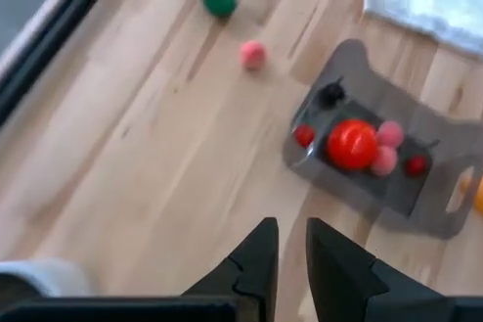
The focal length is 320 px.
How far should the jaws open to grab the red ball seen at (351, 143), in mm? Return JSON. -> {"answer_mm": 53}
